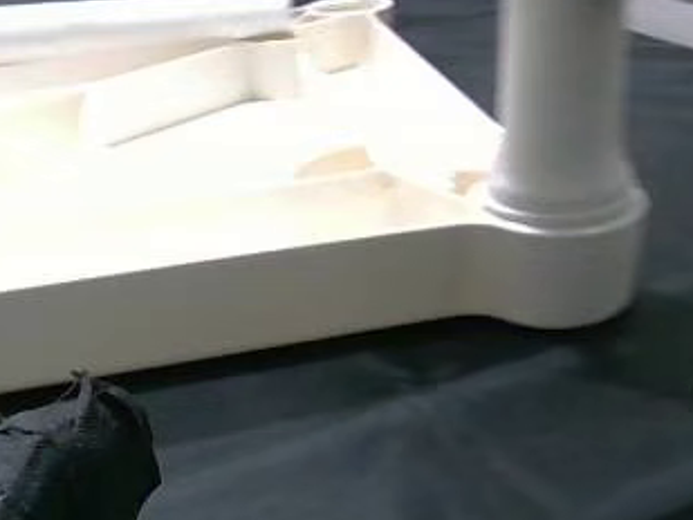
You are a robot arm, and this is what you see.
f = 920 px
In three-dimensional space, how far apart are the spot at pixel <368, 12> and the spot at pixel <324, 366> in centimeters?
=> About 31.0cm, straight-line.
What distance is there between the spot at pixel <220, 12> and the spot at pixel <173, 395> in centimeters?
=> Looks like 32.8cm.
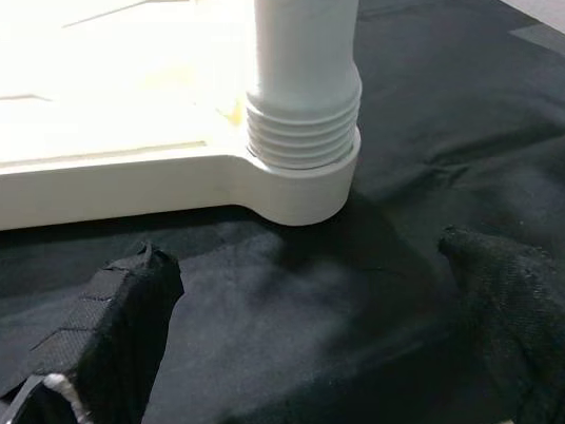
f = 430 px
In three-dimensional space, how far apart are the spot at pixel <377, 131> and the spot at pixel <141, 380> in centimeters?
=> About 24.1cm, straight-line.
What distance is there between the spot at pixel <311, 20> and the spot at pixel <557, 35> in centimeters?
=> Looks like 34.9cm.
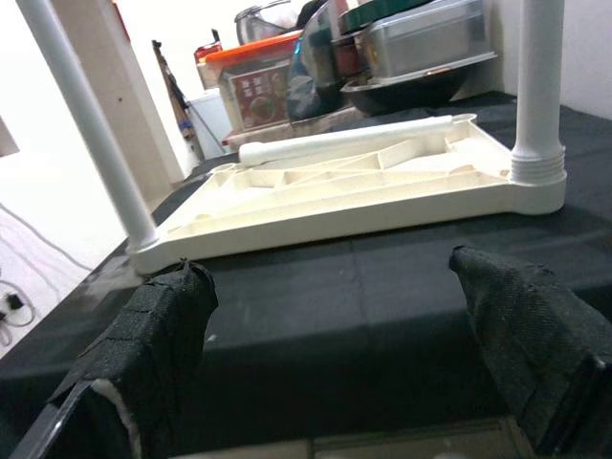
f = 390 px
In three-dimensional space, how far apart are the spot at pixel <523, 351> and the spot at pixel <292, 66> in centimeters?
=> About 134.6cm, straight-line.
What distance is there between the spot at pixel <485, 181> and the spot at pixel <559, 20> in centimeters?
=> Looks like 16.8cm.
